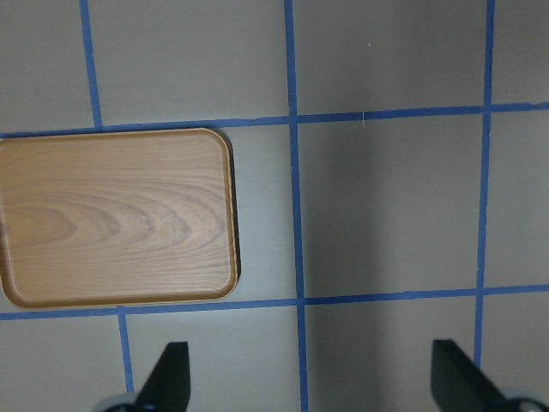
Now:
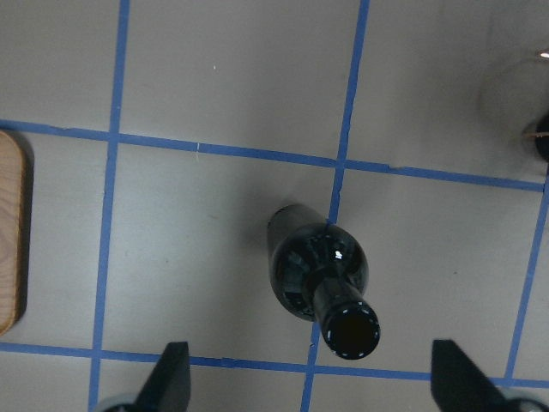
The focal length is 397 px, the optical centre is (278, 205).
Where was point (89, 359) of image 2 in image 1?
[295, 306]
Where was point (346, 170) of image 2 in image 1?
[492, 114]
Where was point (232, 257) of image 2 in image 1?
[402, 204]
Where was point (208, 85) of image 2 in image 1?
[365, 62]
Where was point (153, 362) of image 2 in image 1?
[347, 303]
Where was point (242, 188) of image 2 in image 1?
[404, 144]
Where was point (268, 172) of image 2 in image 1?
[424, 127]
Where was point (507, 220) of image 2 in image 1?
out of view
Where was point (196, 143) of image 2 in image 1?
[361, 113]
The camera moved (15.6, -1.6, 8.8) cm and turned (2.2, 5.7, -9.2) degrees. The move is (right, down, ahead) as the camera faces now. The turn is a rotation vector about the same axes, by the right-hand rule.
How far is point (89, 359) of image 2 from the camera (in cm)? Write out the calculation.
Match in image 1: (295, 306)
Lens distortion: small
Without the rotation = (295, 306) rotated by (-2.2, -5.7, 9.2) degrees = (238, 321)
Parallax in x = 238 - 89 = 149 px
Pixels from centre = 238 - 278 = -40 px
Depth = (focal length * move right - pixels from centre * move ahead) / parallax = (397 * 15.6 - (-40) * 8.8) / 149 = (6193.2 - (-352)) / 149 = 6545.2 / 149 = 43.9 cm
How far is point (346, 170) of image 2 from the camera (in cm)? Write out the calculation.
Match in image 1: (492, 114)
Lens distortion: small
Without the rotation = (492, 114) rotated by (-2.2, -5.7, 9.2) degrees = (452, 164)
Parallax in x = 452 - 346 = 106 px
Pixels from centre = 452 - 278 = 174 px
Depth = (focal length * move right - pixels from centre * move ahead) / parallax = (397 * 15.6 - 174 * 8.8) / 106 = (6193.2 - 1531.2) / 106 = 4662 / 106 = 44.0 cm
